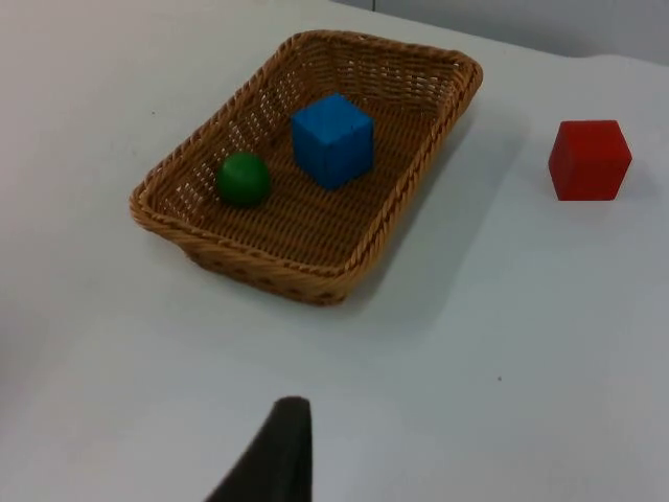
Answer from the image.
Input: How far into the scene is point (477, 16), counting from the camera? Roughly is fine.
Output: roughly 74 centimetres
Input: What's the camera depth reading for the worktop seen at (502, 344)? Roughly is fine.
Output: roughly 46 centimetres
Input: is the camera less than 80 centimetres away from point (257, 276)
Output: yes
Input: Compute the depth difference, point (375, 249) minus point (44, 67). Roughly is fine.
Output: roughly -25 centimetres
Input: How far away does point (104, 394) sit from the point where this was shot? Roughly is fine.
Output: roughly 43 centimetres
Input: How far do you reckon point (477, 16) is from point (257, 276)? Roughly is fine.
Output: roughly 47 centimetres
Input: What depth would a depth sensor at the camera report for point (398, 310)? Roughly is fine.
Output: roughly 48 centimetres
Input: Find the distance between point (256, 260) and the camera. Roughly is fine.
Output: roughly 43 centimetres
